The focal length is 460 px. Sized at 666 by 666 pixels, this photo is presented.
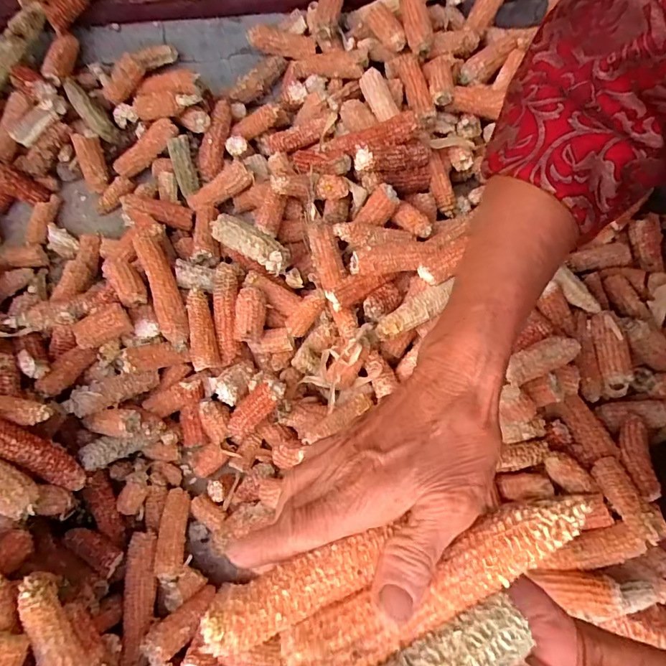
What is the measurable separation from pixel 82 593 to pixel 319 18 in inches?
27.59

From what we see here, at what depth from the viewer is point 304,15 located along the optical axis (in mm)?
618

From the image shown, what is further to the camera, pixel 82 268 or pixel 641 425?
pixel 82 268

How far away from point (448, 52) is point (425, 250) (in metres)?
0.310

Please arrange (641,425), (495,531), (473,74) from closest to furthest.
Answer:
(495,531)
(641,425)
(473,74)

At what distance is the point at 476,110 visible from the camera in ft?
1.874

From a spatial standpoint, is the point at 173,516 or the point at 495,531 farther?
the point at 173,516

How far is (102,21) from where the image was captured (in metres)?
0.592

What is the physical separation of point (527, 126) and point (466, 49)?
434 millimetres

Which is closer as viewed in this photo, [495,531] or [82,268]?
[495,531]

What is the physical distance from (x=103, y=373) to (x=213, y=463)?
0.161 m

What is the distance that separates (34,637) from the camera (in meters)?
0.348

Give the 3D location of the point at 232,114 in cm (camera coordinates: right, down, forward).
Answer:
(-13.4, -29.3, 61.2)

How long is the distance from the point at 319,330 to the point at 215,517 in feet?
0.771

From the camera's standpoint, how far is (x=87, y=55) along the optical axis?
1.981 feet

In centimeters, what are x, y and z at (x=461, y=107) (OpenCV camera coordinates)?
(16.2, -28.6, 57.8)

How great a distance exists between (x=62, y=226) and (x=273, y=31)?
382 millimetres

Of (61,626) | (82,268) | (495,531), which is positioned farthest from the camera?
(82,268)

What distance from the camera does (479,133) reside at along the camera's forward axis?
1.845 feet

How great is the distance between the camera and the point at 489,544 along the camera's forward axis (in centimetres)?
21.6

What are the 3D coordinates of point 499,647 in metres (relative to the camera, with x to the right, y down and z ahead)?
(0.075, 0.141, 0.205)

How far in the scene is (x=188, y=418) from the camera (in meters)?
0.527

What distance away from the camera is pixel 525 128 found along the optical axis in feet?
0.879
